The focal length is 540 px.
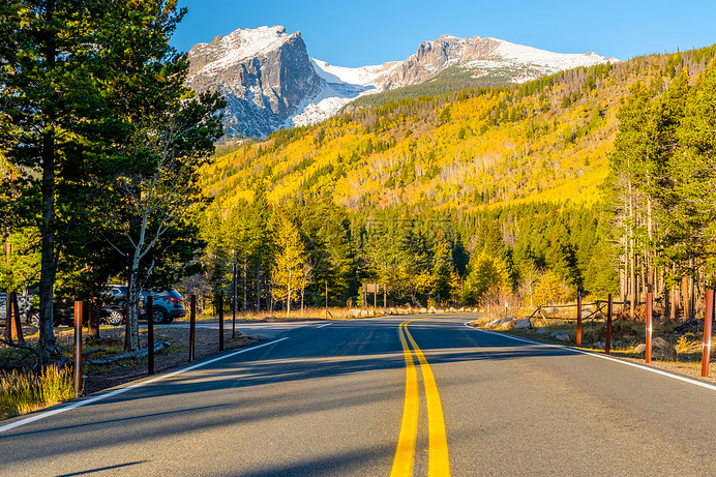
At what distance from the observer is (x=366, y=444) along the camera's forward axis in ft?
13.7

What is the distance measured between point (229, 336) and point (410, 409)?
1454 centimetres

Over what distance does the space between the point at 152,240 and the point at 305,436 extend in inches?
553

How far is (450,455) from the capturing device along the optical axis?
150 inches

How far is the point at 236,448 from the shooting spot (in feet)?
13.5

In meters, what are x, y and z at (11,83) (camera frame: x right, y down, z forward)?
(-7.07, -3.17, 11.40)

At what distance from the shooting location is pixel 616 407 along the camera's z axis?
18.1 ft

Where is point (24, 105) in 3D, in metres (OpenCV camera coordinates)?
(-7.34, -2.94, 12.27)

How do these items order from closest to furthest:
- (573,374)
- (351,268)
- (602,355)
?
(573,374) < (602,355) < (351,268)

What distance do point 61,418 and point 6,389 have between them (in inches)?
102

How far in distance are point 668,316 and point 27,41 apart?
3615 cm

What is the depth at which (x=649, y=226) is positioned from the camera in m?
34.4

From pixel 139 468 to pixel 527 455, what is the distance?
2662 mm

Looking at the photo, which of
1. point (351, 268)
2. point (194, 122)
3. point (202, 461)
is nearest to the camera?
point (202, 461)

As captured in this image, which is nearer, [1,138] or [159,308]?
[1,138]

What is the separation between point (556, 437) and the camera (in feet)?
14.1

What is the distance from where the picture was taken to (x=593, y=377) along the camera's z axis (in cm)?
784

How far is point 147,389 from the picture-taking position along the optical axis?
24.1 ft

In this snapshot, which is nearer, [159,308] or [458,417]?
[458,417]

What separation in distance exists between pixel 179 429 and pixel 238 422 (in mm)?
518

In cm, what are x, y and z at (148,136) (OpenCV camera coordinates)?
(-666, -326, 1758)

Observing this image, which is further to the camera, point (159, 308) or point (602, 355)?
point (159, 308)

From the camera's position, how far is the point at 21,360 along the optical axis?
13286mm
